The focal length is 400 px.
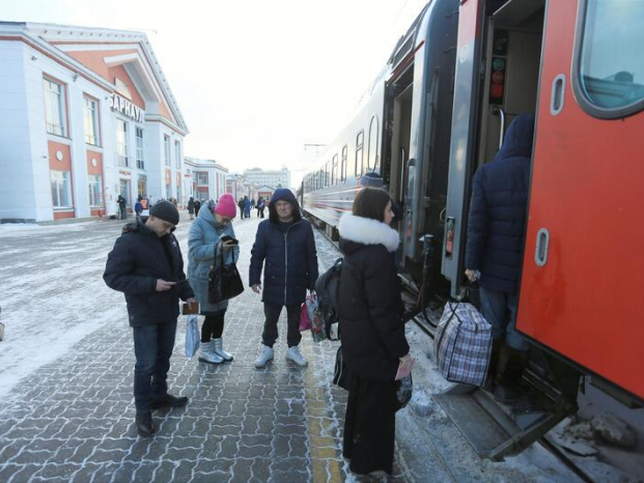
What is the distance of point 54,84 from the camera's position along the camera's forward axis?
23.0 meters

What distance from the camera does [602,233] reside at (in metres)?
1.75

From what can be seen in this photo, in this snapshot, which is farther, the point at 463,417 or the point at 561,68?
the point at 463,417

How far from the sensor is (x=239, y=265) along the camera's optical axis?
9.69 metres

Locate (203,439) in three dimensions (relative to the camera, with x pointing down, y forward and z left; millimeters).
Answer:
(1442, 2903, 858)

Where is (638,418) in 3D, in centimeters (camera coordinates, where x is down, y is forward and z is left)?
(118, 265, -210)

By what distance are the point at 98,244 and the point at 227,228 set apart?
1238 centimetres

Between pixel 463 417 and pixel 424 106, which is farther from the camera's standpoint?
pixel 424 106

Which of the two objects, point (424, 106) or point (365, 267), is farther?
point (424, 106)

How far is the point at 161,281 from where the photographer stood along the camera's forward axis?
287 centimetres

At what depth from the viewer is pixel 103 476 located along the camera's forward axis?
8.21 ft

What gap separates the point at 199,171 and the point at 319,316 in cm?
6578

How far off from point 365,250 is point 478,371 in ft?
3.87

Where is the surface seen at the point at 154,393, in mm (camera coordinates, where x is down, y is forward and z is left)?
(1235, 3251, 1364)

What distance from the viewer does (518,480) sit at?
2.40m

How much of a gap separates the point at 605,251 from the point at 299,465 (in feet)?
7.16

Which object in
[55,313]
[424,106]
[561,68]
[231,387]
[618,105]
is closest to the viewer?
[618,105]

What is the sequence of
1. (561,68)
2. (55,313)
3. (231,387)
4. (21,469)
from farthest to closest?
(55,313)
(231,387)
(21,469)
(561,68)

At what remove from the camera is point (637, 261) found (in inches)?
61.4

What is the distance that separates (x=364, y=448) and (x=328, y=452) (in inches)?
17.2

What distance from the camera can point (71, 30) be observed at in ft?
76.7

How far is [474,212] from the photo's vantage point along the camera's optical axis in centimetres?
281

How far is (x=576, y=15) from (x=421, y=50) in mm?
2624
